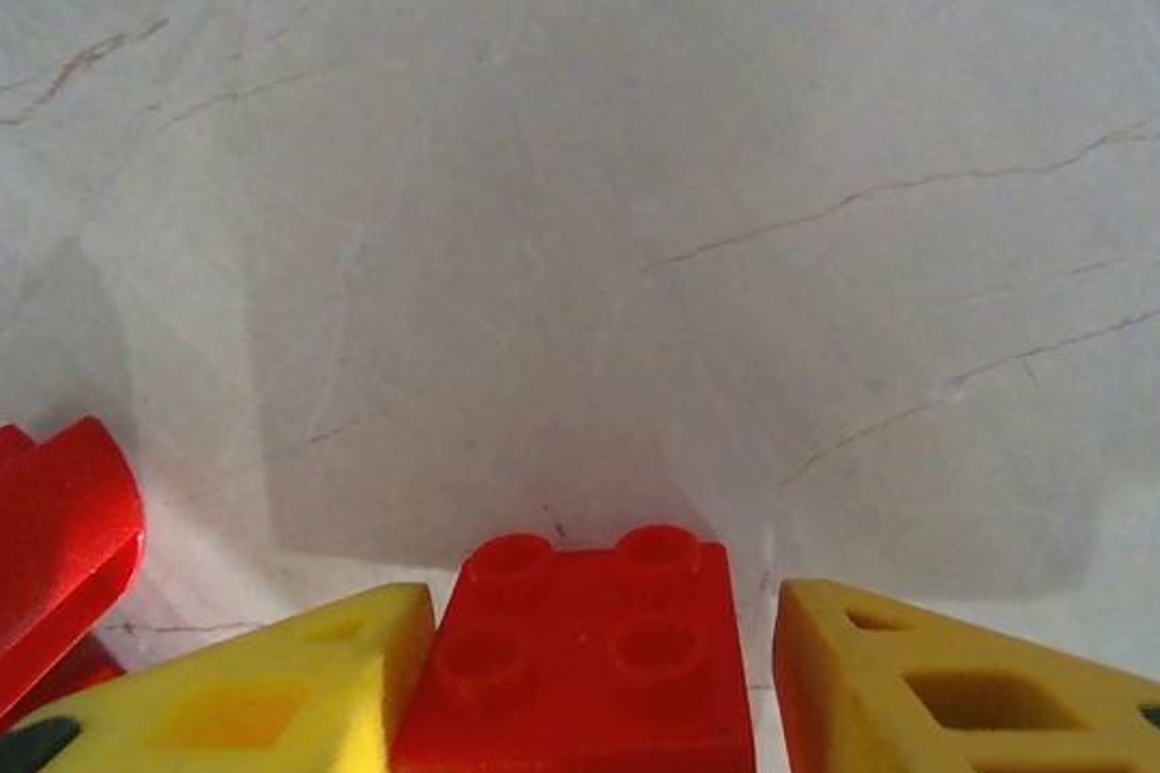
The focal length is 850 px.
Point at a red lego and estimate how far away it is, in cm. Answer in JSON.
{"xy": [583, 692], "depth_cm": 7.6}
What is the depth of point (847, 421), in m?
0.094
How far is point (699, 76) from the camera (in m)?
0.085
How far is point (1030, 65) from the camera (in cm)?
8.2
